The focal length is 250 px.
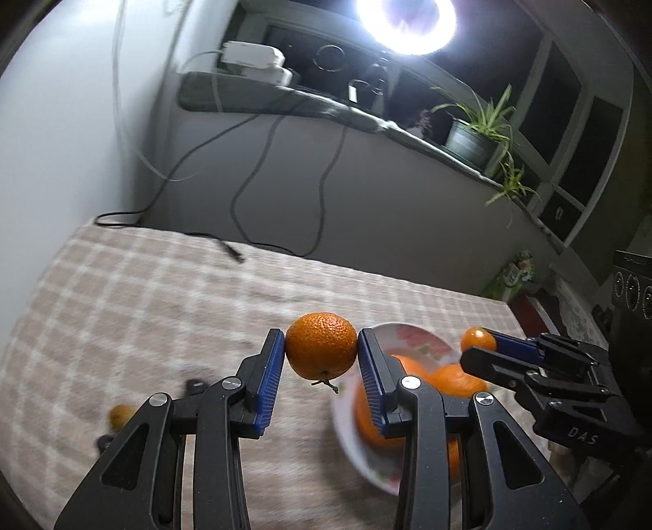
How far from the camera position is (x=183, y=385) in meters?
0.161

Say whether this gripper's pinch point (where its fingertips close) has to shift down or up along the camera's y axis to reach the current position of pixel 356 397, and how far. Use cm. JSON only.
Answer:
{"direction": "down", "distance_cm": 6.2}

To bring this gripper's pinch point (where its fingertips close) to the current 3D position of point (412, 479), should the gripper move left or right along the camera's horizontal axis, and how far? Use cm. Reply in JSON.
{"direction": "right", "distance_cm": 2.2}

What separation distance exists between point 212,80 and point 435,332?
574 mm

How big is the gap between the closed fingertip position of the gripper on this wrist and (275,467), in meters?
0.112

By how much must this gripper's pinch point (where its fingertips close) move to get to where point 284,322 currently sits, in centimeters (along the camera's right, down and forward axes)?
(-3.7, 1.6, 11.4)

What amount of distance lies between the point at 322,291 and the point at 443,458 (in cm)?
25.5

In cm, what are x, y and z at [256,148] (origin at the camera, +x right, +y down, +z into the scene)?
(-13.0, -24.5, 44.6)

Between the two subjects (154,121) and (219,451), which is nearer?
(219,451)

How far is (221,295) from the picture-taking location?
24.0 cm

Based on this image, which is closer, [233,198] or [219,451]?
[219,451]

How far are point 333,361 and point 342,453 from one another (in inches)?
4.63

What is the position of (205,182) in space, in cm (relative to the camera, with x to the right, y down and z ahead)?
(-24.8, -19.0, 47.4)

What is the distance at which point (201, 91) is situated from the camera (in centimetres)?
34.6

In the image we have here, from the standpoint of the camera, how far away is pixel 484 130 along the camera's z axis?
49.5 cm

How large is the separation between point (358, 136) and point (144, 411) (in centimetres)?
53.0

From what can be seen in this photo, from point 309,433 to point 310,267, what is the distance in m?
0.206

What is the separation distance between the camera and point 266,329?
231mm

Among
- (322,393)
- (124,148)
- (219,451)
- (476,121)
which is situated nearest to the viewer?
(219,451)

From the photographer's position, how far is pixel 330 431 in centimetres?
17.5

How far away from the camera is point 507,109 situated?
17.32 inches

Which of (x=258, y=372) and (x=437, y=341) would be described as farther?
(x=437, y=341)

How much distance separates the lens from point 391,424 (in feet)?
0.212

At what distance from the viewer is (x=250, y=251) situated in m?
0.305

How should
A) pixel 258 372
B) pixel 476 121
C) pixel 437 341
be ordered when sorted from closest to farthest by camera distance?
pixel 258 372, pixel 437 341, pixel 476 121

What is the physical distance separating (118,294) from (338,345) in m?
0.222

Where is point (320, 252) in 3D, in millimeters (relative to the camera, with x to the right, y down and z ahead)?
(-4, -50, 653)
